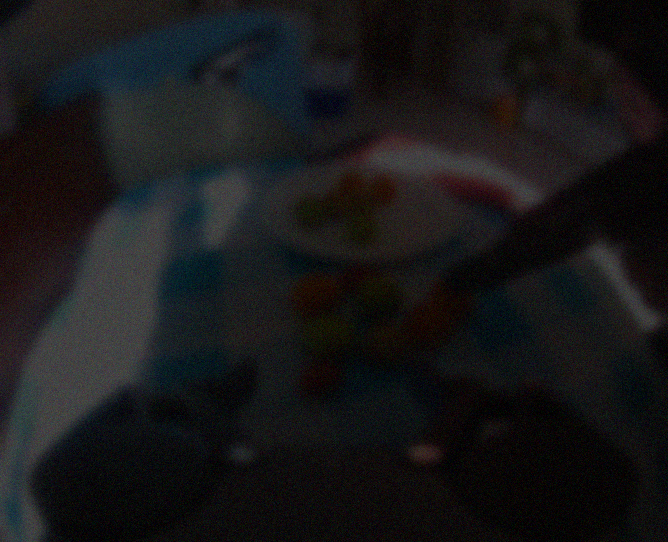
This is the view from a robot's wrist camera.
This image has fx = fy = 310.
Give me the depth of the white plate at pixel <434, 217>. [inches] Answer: 11.6
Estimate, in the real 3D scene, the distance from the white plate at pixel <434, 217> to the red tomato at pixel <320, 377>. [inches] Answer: 8.0
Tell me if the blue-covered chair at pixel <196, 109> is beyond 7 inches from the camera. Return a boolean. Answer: true
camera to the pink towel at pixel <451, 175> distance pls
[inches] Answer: 13.3
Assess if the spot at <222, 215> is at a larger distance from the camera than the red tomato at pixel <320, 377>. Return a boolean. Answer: true
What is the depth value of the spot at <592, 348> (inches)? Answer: 7.7
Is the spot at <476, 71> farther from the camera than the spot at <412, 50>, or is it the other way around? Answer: spot at <412, 50>
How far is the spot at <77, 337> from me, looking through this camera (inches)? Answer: 8.0
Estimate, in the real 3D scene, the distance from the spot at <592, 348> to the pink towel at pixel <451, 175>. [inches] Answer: 9.8
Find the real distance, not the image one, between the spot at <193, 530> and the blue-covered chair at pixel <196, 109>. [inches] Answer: 17.8
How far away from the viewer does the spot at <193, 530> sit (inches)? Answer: 1.4
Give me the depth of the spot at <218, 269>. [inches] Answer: 10.1
